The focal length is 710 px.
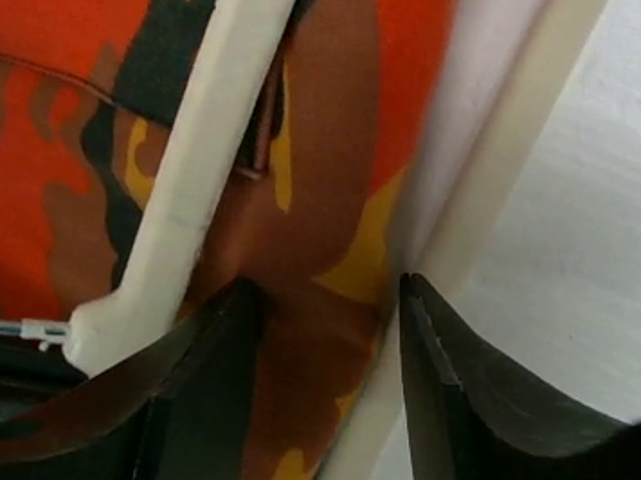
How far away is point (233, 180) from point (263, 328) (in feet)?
0.105

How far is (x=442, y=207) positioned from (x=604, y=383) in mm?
50

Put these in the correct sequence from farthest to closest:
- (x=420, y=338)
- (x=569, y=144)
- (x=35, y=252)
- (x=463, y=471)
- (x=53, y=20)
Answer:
1. (x=35, y=252)
2. (x=53, y=20)
3. (x=569, y=144)
4. (x=420, y=338)
5. (x=463, y=471)

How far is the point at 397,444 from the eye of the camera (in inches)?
6.75

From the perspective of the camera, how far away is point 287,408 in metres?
0.153

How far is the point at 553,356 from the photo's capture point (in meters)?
0.151

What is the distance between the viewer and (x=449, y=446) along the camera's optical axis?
3.04 inches

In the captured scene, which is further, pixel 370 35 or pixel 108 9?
pixel 108 9

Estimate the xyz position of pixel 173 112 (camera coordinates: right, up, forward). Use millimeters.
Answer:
(-30, 26, 144)

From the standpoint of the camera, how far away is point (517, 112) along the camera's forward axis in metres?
0.146

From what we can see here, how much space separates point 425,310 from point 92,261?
0.339 feet

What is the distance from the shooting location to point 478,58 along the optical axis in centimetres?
14.7

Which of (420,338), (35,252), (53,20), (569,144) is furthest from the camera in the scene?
(35,252)

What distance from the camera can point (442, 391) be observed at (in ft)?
0.285

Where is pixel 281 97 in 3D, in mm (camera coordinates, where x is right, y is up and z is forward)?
(-7, 25, 124)

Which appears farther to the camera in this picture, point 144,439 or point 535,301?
point 535,301

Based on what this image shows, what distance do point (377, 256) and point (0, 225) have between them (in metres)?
0.116

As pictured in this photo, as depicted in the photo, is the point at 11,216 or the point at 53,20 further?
the point at 11,216

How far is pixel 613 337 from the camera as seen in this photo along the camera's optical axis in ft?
0.476

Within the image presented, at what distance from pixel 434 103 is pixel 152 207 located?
6.5 centimetres

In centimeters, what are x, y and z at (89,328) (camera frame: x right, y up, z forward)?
(-4.2, -1.6, 13.2)

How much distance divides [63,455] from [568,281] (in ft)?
0.375

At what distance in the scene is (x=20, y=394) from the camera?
13.3cm
